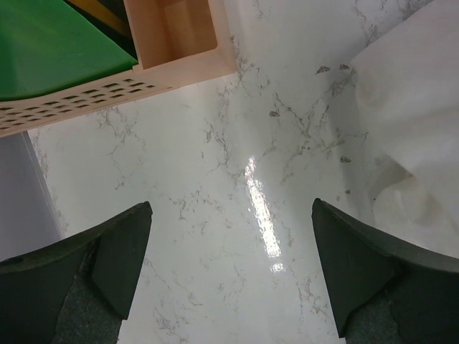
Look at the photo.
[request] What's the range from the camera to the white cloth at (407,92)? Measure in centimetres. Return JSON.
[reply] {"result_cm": 21.5}
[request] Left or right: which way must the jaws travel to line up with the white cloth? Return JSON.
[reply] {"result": "right"}
